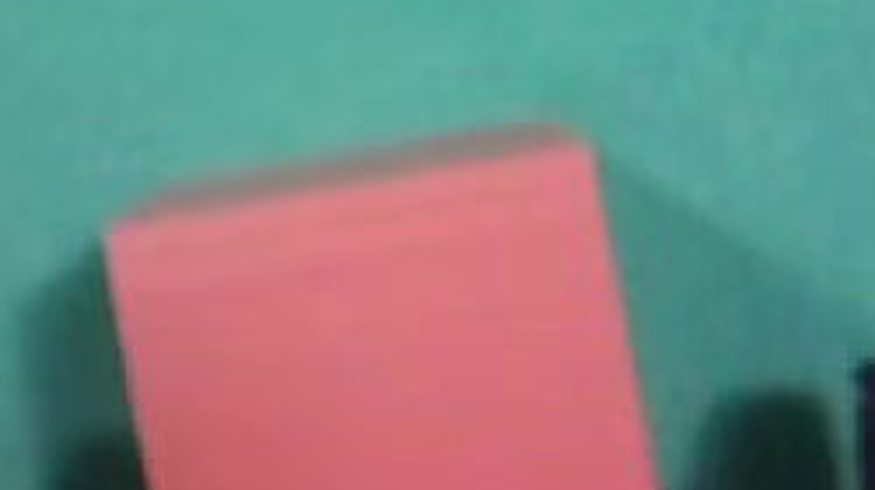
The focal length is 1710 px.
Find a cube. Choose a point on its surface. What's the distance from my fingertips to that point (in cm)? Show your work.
Where the fingertips would meet: pixel (383, 363), depth ≈ 12.1 cm
Cube: pixel (383, 407), depth ≈ 11.0 cm
Ahead = object depth - fingertip depth = 11.0 - 12.1 = -1.1 cm
Right of the fingertips ≈ 0.0 cm
Down from the fingertips ≈ 0.0 cm
Straight-line distance = √(ahead² + right² + down²) = √((-1.1)² + 0.0² + 0.0²) = 1.1 cm
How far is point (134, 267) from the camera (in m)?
0.11
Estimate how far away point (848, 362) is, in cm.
13.7
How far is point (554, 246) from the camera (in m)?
0.11
